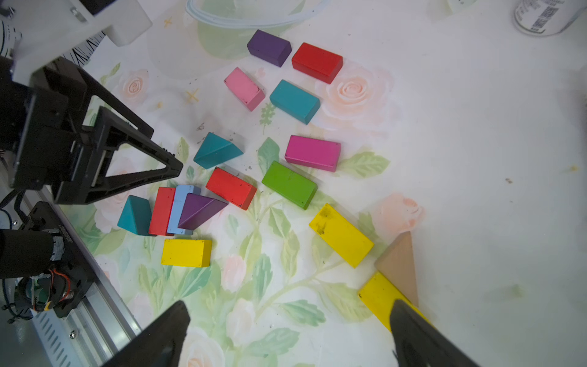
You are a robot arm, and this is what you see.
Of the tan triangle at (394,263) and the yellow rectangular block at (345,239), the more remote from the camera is the yellow rectangular block.
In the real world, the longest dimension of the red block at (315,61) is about 0.062 m.
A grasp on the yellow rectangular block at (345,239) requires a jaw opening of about 0.029 m.
